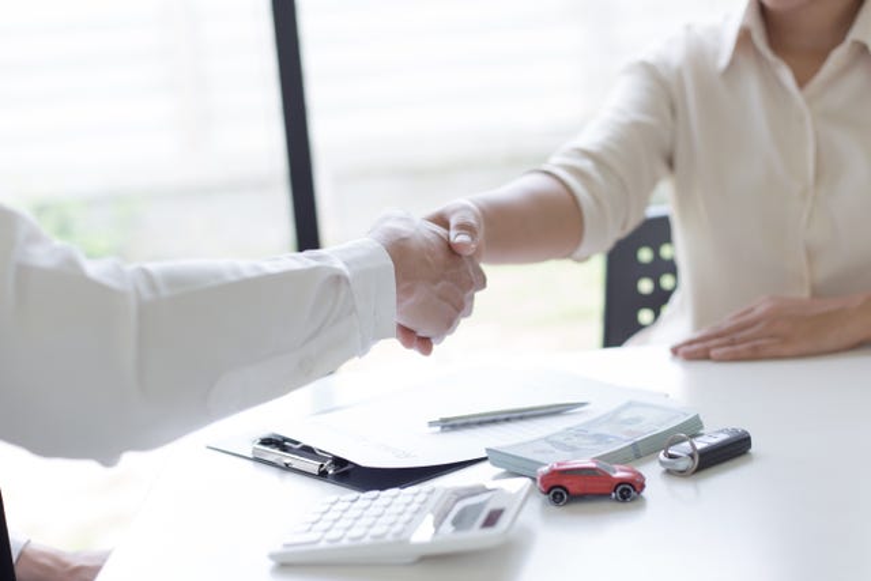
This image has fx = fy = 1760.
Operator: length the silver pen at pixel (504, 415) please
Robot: ~0.13 m
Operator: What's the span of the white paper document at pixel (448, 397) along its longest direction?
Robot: ~0.31 m
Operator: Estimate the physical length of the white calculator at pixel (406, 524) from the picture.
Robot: ~0.17 m
